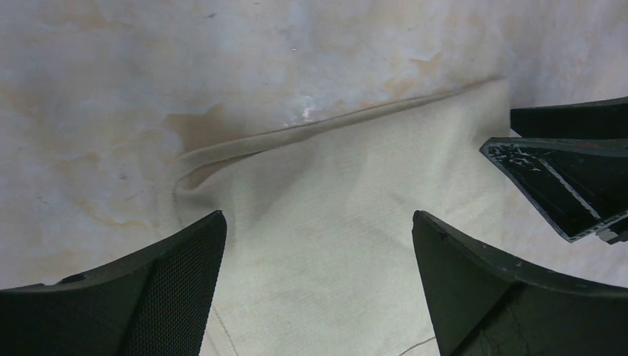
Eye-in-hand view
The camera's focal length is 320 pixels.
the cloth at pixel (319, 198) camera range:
21.1 cm
